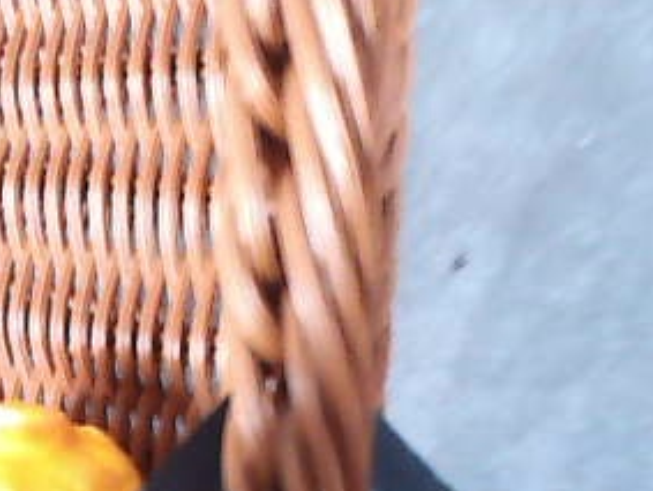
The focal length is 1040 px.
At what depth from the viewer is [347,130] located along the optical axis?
0.095m

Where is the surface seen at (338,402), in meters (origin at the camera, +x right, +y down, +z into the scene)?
(0.001, 0.014, 0.096)

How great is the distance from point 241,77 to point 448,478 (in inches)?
7.29

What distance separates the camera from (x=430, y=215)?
0.275 meters

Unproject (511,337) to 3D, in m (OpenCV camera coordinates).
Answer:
(0.046, 0.023, 0.262)

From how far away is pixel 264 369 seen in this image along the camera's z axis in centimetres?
9.7

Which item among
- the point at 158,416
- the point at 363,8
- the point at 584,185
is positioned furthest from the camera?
the point at 584,185

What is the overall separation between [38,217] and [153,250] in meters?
0.029

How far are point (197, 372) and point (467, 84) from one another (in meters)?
0.131

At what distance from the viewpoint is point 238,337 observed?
9.7 cm

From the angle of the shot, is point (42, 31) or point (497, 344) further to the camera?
point (497, 344)

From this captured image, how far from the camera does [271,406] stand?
0.097m

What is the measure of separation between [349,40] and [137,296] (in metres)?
0.105

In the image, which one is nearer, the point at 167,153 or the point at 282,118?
the point at 282,118

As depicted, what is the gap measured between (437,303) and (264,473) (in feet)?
0.581

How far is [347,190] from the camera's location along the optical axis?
9.5 cm

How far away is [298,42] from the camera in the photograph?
0.095 meters

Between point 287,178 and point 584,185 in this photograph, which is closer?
point 287,178

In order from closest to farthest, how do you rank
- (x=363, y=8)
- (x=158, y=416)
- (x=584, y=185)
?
(x=363, y=8), (x=158, y=416), (x=584, y=185)

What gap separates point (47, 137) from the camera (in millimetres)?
201

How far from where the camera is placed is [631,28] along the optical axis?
262 millimetres

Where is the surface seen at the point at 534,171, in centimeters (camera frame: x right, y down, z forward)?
(5.3, -1.9, 26.6)
